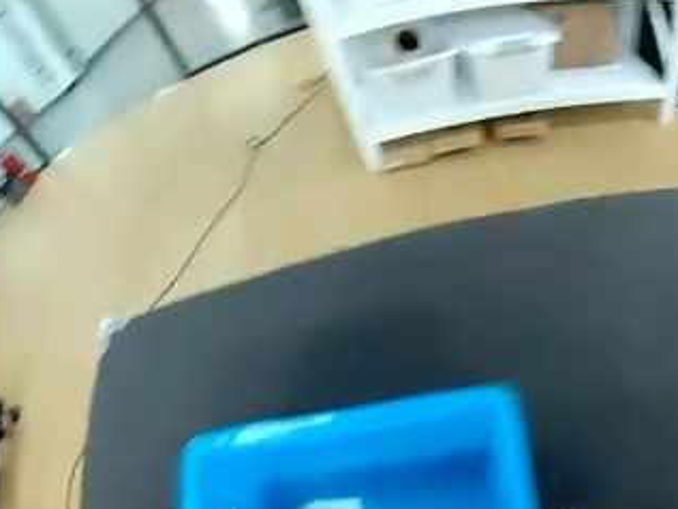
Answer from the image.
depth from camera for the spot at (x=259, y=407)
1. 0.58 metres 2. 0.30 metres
2
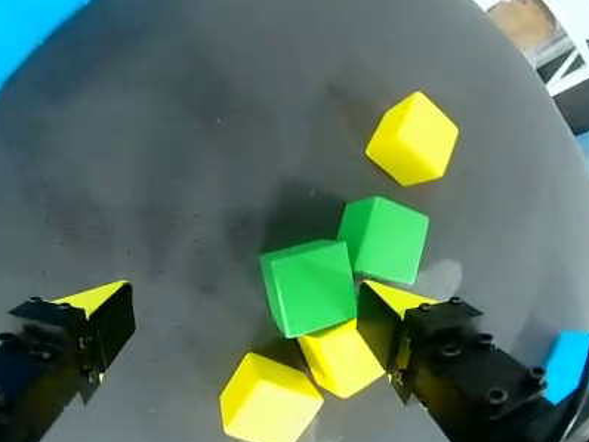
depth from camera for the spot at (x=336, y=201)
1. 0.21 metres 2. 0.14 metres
2
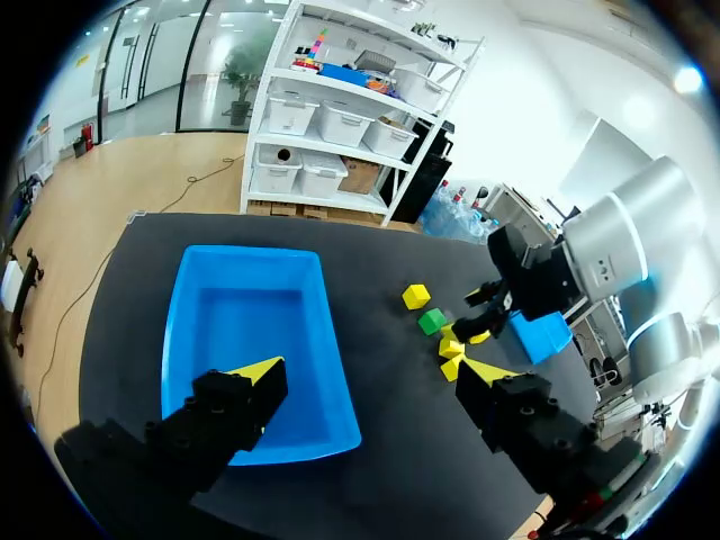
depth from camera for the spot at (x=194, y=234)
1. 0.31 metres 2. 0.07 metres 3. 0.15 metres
1
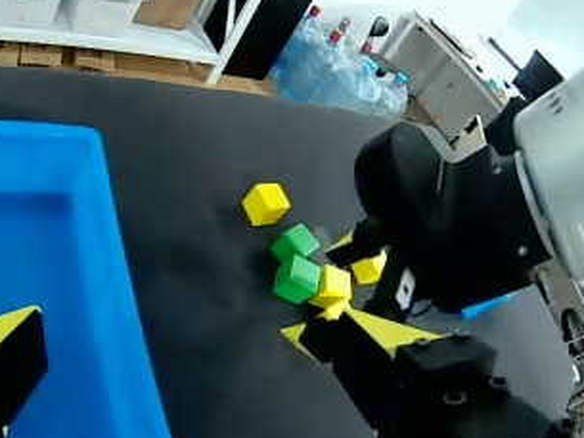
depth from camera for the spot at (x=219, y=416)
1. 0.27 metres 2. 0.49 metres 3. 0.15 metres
1
